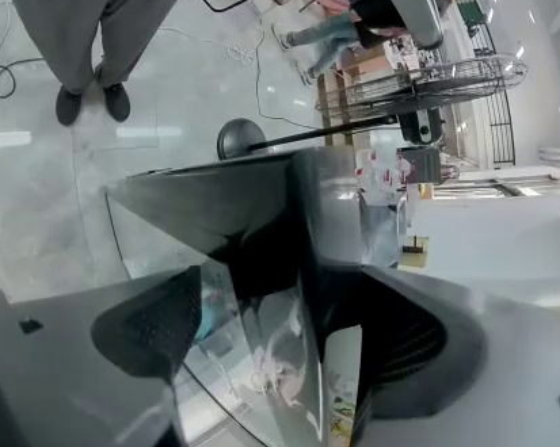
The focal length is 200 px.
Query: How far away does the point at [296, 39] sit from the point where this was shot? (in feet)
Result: 4.8 feet
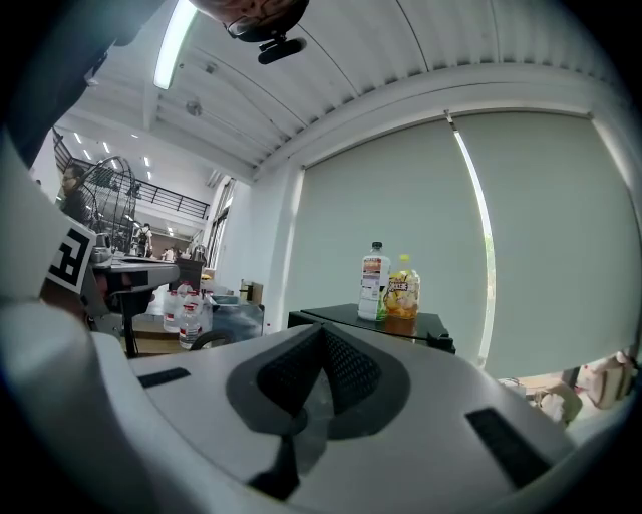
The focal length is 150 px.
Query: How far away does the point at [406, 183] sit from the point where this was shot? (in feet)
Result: 3.4 feet
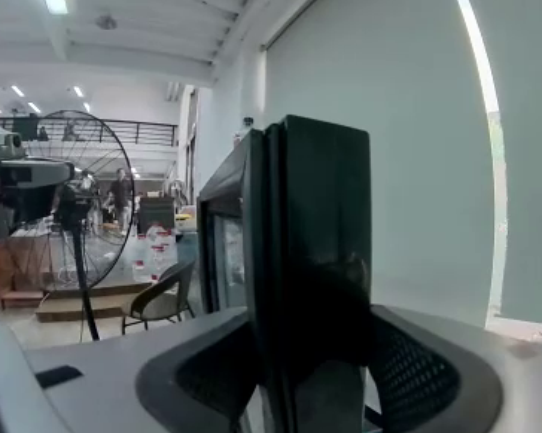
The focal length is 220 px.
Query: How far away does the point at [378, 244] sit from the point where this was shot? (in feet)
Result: 3.2 feet
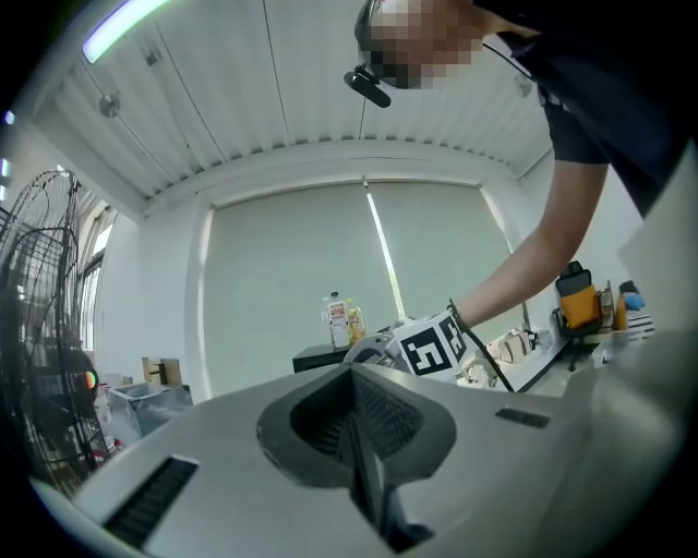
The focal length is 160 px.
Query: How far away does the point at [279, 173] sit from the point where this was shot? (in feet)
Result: 4.8 feet
